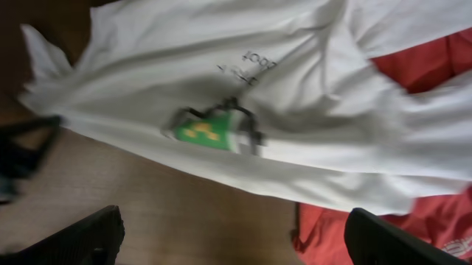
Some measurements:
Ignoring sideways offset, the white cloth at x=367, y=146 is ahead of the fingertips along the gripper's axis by 17.0 centimetres.
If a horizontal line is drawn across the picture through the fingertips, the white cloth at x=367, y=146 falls above it.
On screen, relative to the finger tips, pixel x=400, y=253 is lower.
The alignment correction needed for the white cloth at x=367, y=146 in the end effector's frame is 15.2 centimetres right and 5.8 centimetres down.
